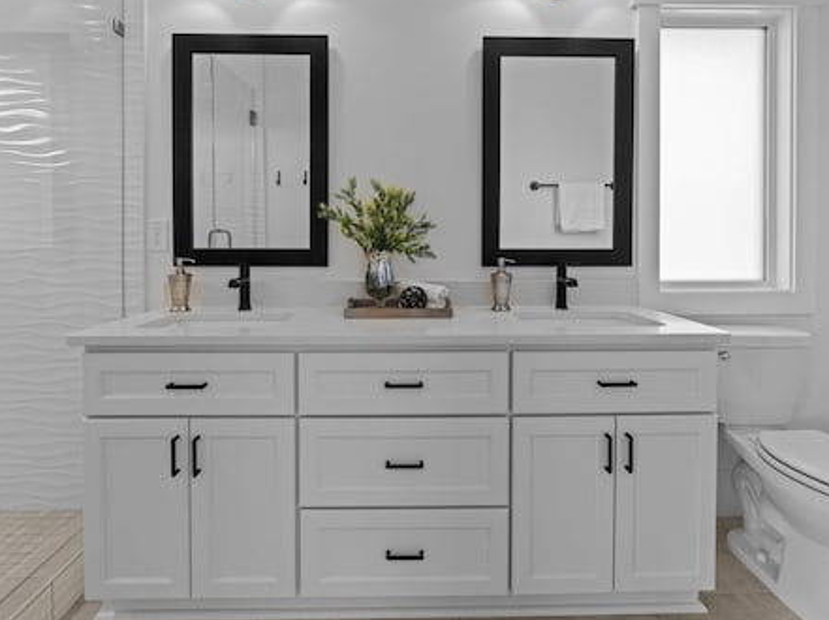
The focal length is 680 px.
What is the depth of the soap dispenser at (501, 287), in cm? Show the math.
Edge pixels: (501, 257), (501, 311)
Real size ≈ 18.6 cm
Apparent size = 311 − 257 = 54 px
Depth = focal length × real size / apparent size = 680 × 18.6 / 54 = 234.2 cm
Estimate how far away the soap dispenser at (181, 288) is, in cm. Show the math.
Edge pixels: (180, 258), (180, 312)
Real size ≈ 18.2 cm
Apparent size = 312 − 258 = 54 px
Depth = focal length × real size / apparent size = 680 × 18.2 / 54 = 229.2 cm
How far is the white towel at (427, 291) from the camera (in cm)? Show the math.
Edge pixels: (398, 294), (449, 295)
Real size ≈ 16.9 cm
Apparent size = √((449 − 398)² + (295 − 294)²) = 51 px
Depth = focal length × real size / apparent size = 680 × 16.9 / 51 = 225.3 cm
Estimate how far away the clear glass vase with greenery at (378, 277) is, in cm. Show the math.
Edge pixels: (380, 251), (380, 302)
Real size ≈ 16.7 cm
Apparent size = 302 − 251 = 51 px
Depth = focal length × real size / apparent size = 680 × 16.7 / 51 = 222.7 cm
